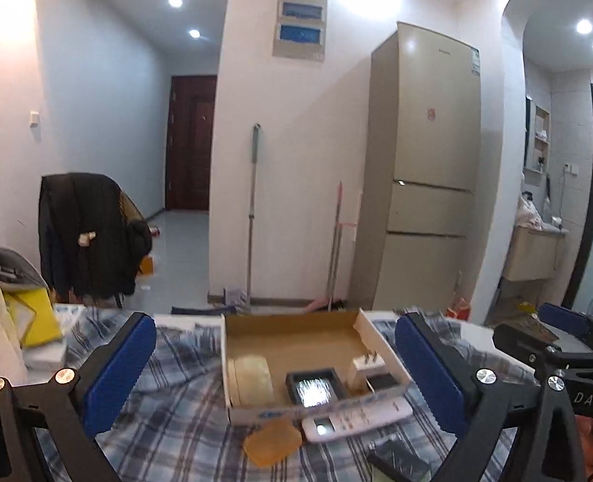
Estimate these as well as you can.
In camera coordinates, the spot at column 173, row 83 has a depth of 12 feet.
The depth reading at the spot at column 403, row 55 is 4 feet.
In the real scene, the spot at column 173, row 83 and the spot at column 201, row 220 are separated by 7 feet, point to point.
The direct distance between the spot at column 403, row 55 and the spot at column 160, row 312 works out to 7 feet.
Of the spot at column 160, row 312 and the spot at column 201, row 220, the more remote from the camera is the spot at column 201, row 220.
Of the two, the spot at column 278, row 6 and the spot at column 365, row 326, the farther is the spot at column 278, row 6.
